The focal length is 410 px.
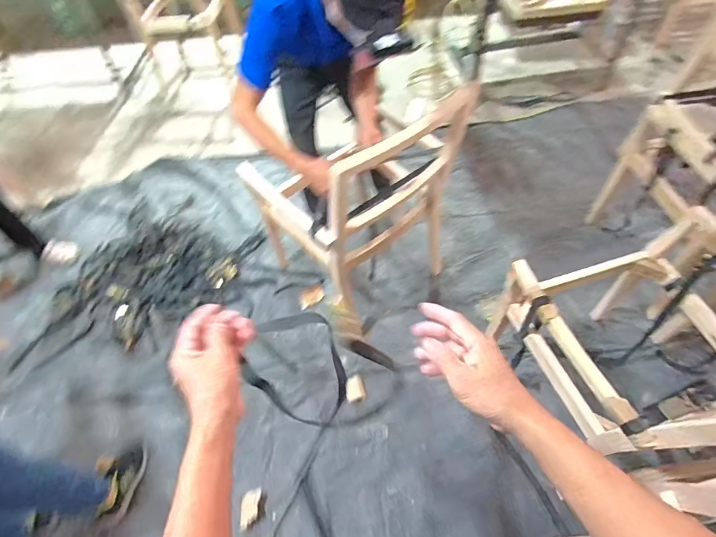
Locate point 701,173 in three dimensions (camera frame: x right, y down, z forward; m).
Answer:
(1.047, -0.289, 1.254)

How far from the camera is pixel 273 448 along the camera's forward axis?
1425 mm

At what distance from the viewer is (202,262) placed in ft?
6.096

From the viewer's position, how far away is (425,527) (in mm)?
1265

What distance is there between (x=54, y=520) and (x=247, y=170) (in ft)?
4.010

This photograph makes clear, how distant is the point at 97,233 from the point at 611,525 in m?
2.258

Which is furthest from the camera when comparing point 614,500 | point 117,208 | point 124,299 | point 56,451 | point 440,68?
point 440,68

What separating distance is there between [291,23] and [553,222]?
1466 mm

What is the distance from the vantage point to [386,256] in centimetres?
186.1

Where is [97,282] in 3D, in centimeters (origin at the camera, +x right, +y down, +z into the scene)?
(-117.2, 6.3, 181.8)

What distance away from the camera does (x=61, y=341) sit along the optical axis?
164.9 cm

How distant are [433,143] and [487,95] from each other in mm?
1473

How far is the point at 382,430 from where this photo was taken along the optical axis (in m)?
1.432

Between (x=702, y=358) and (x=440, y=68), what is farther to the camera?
(x=440, y=68)

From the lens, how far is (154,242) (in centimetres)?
192.4

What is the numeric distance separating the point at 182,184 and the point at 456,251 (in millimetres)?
1475

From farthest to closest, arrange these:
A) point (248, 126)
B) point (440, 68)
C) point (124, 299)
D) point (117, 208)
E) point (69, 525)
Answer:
point (440, 68) → point (117, 208) → point (124, 299) → point (69, 525) → point (248, 126)

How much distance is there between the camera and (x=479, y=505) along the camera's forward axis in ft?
4.224

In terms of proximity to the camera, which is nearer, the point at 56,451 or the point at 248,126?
the point at 248,126

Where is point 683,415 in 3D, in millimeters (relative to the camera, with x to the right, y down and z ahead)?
(637, 288, 811)

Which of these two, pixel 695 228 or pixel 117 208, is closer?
pixel 695 228

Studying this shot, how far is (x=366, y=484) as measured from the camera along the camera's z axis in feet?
4.414

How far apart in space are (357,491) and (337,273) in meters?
0.710
